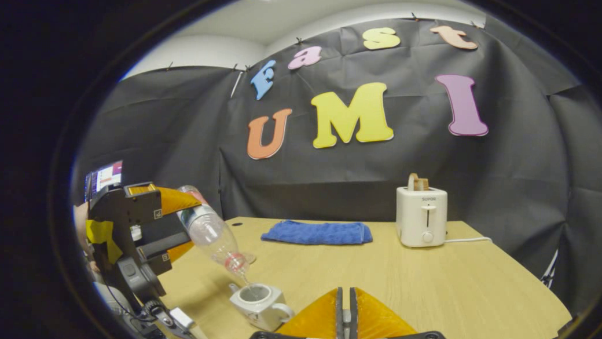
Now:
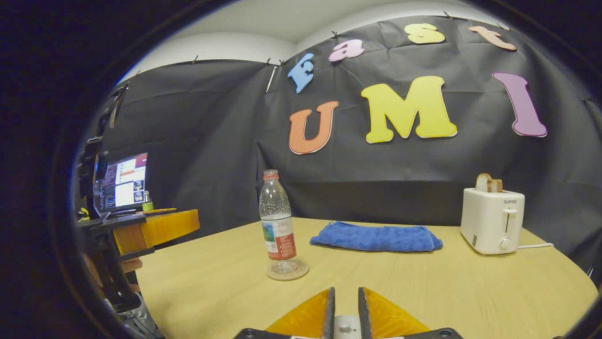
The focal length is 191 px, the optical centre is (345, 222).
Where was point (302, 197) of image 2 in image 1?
[259, 199]
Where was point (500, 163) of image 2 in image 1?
[434, 163]
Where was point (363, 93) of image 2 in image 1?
[312, 101]
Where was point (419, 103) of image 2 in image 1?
[361, 110]
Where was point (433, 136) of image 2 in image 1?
[371, 140]
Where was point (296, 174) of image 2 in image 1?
[253, 178]
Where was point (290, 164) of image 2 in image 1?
[248, 168]
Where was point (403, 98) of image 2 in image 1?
[347, 105]
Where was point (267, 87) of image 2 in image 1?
[231, 93]
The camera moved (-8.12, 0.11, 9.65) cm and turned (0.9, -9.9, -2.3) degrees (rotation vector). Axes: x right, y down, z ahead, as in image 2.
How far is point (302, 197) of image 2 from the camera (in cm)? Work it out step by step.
Match in image 1: (259, 199)
Lens distortion: too large to triangulate
Depth by eye ≈ 106.2 cm
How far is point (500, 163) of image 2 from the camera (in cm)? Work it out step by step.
Match in image 1: (434, 163)
Lens distortion: too large to triangulate
Depth by eye ≈ 46.9 cm
